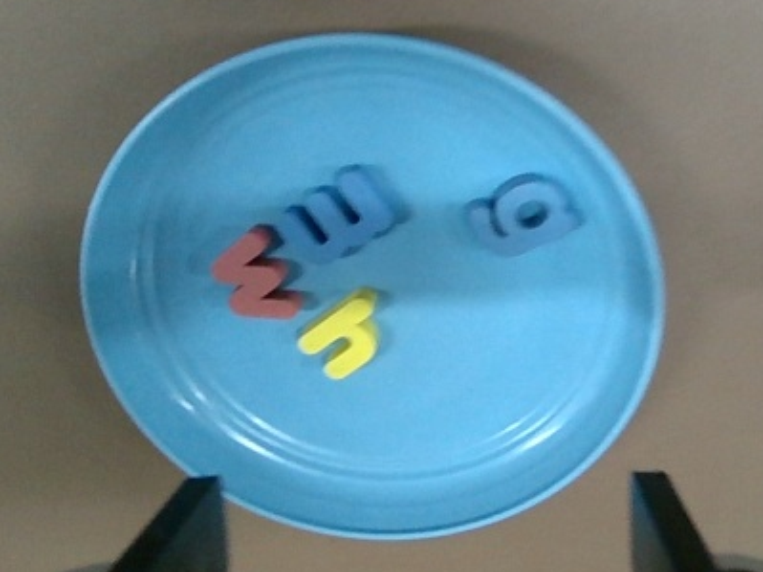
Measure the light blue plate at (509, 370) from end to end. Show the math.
Physical span ≈ 19.4 cm
Edge pixels: (83, 286), (662, 286)
Apparent span = 662 - 83 = 579 px
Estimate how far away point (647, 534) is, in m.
0.13
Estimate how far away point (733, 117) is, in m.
0.25
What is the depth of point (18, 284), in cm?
27.4
